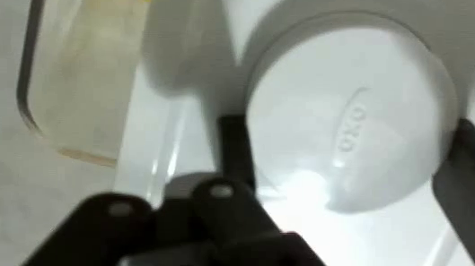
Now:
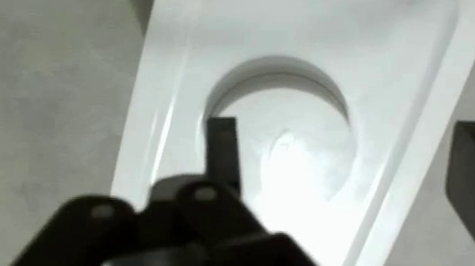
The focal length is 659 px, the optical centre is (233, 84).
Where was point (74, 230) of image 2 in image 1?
on the gripper
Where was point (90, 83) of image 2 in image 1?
out of view
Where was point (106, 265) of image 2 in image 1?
on the gripper
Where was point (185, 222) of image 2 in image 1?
on the gripper
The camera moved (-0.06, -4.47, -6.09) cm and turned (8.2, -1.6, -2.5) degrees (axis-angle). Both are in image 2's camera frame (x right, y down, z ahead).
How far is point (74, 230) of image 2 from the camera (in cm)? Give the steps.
Match in image 1: it moves with the camera, so can't triangulate
Estimated depth ~ 11.0 cm
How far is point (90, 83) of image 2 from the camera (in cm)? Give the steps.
Match in image 1: out of view, so can't triangulate
Estimated depth ~ 40.8 cm
